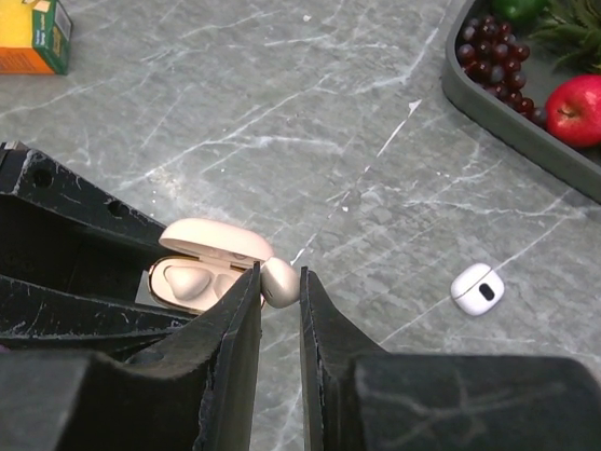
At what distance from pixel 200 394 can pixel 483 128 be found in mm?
538

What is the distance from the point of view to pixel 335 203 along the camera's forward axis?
18.61 inches

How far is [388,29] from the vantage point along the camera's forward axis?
0.546m

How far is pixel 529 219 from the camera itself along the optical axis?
49.1cm

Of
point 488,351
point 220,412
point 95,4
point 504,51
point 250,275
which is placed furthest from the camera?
point 95,4

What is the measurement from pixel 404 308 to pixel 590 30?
0.393 m

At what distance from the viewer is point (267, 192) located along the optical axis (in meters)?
0.468

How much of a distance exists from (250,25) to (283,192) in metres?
0.225

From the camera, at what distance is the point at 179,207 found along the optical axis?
1.490ft

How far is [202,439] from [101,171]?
1.492 feet

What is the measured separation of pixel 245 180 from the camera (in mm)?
470

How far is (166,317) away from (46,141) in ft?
1.236

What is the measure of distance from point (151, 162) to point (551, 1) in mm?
520

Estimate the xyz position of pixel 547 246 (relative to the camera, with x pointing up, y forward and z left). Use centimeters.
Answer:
(-2.4, 48.4, -28.2)

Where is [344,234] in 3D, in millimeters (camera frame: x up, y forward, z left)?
(-10, 464, -48)

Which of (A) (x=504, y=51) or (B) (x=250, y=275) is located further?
(A) (x=504, y=51)

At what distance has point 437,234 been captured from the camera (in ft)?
1.557

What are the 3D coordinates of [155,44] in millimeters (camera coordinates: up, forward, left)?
(218, 506, 174)

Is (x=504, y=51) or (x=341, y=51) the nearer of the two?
(x=504, y=51)

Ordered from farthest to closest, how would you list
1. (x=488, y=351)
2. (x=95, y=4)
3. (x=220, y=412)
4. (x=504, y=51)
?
(x=95, y=4) > (x=504, y=51) > (x=488, y=351) > (x=220, y=412)

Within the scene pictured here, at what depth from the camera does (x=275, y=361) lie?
1.378 ft

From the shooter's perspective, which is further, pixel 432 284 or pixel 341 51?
pixel 341 51

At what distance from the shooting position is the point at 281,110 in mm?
498
